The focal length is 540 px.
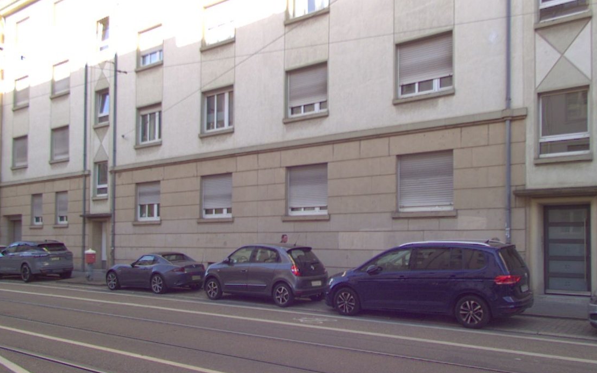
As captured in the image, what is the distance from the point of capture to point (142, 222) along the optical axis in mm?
23075

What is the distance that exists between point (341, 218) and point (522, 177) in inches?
213

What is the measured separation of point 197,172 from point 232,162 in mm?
1893

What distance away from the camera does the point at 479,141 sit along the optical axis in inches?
570

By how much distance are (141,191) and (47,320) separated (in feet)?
44.4

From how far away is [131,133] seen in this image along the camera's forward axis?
23.7 metres

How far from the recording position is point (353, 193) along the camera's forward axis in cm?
1661

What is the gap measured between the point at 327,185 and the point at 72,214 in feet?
49.1

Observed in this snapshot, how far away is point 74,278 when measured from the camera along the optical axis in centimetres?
2243

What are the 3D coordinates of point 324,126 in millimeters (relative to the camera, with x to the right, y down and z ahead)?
(819, -1870, 17495)

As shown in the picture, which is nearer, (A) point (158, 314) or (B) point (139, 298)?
(A) point (158, 314)

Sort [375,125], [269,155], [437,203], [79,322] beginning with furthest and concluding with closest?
1. [269,155]
2. [375,125]
3. [437,203]
4. [79,322]

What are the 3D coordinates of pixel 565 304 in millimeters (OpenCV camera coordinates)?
(6192, 2674, 12523)

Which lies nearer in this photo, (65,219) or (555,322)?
(555,322)

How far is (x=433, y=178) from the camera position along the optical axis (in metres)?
15.3

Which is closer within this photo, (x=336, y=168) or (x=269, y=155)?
(x=336, y=168)

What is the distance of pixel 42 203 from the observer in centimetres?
2782

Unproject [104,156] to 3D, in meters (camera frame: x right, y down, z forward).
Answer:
(-9.03, -1.36, 24.87)

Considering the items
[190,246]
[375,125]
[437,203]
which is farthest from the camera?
[190,246]

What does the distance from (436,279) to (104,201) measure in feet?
59.6

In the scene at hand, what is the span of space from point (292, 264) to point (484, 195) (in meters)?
5.37

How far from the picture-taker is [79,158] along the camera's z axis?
85.6 ft

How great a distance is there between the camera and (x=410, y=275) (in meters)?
11.0
